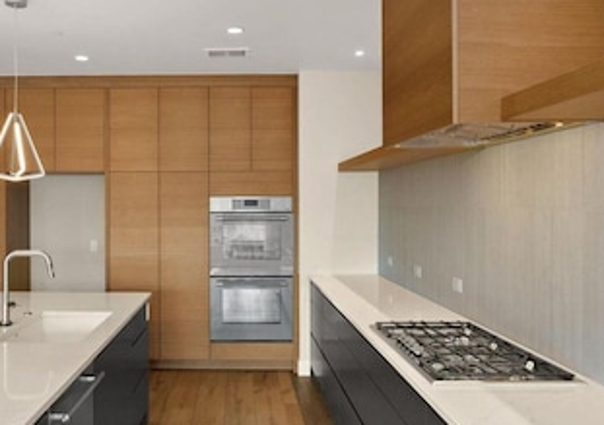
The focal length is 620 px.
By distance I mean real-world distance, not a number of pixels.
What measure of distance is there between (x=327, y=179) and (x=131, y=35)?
2079 millimetres

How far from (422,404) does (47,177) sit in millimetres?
4683

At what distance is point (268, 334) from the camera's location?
534 centimetres

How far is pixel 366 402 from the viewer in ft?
9.74

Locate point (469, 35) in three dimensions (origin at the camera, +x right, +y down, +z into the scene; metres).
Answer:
(0.53, -0.57, 2.11)

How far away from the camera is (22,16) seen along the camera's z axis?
357 centimetres

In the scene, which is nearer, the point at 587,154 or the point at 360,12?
the point at 587,154

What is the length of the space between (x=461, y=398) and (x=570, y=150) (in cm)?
105

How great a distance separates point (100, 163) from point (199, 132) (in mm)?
915

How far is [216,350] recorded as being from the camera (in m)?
5.30

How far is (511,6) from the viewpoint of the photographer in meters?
2.14

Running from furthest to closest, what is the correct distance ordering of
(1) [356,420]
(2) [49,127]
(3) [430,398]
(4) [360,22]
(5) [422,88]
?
(2) [49,127], (4) [360,22], (1) [356,420], (5) [422,88], (3) [430,398]

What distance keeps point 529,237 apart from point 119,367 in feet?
6.49

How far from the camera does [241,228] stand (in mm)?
5347

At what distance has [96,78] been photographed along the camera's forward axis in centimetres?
525

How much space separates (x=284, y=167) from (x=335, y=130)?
529mm

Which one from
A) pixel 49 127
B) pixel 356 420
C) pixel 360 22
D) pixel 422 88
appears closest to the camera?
pixel 422 88

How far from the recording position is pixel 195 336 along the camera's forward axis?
208 inches

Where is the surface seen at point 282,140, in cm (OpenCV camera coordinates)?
(-19, -62, 540)

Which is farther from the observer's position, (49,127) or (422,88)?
(49,127)

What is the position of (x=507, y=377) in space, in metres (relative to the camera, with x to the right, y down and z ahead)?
(0.67, 0.55, 2.12)

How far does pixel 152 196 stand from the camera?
209 inches

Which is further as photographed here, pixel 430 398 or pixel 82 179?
pixel 82 179
